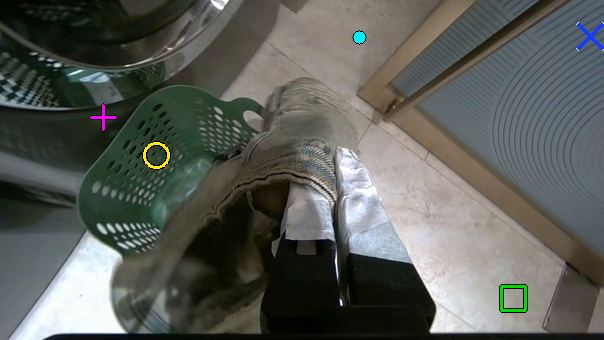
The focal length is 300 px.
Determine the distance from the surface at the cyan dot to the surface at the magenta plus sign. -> 83.3 cm
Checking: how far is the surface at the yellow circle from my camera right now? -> 62.0 cm
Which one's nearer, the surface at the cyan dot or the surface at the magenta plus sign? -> the surface at the magenta plus sign
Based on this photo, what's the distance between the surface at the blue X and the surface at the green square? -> 80.9 cm
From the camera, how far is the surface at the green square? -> 94.7 cm
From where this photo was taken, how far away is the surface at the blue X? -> 46.6 cm
